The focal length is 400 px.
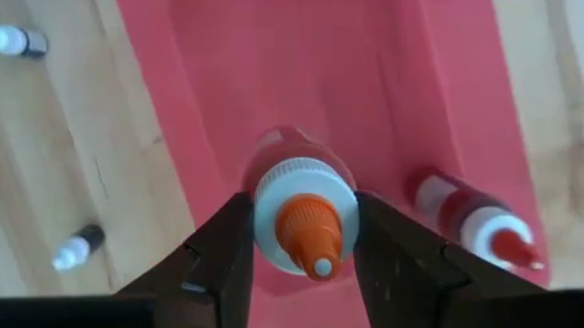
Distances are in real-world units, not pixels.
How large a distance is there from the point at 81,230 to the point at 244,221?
23.9 cm

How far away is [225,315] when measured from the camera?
6.4cm

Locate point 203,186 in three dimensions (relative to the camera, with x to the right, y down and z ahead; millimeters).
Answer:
(-64, 16, 284)

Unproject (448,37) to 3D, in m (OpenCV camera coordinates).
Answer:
(0.106, -0.086, 0.272)

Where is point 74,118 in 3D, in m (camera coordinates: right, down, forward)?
(-0.153, -0.032, 0.270)

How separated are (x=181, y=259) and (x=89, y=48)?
9.72 inches

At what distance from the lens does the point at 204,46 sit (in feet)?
0.870

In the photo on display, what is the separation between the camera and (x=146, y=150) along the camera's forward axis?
0.909ft

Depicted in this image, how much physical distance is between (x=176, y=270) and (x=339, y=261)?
0.152 ft

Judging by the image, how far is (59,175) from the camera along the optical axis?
0.911 ft

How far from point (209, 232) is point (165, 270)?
16 millimetres

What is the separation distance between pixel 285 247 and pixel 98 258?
0.247 meters

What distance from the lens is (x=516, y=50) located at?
27.7 centimetres

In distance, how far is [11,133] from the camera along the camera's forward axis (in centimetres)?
27.0

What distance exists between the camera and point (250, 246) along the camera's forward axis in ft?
0.285

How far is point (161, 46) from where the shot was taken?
0.264 m

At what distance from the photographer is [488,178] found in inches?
11.53

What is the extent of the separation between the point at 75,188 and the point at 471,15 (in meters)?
0.301
